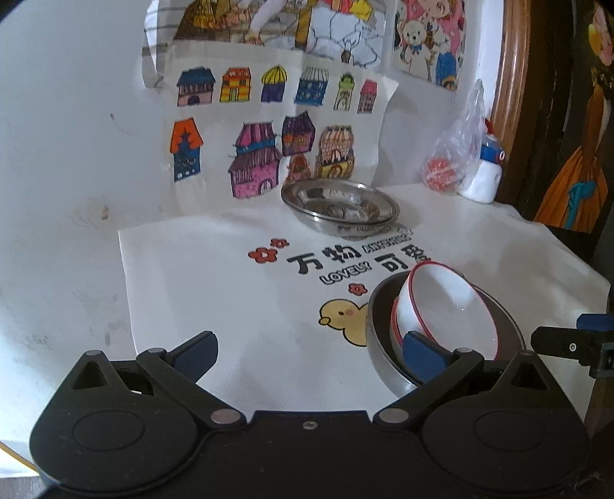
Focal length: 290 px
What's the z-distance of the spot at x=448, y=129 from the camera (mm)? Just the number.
508

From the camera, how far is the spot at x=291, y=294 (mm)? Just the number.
262

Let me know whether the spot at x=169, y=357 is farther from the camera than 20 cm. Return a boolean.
False

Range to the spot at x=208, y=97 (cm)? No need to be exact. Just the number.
29

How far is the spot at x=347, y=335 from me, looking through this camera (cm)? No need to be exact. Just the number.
23

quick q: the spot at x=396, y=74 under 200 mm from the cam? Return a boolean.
False

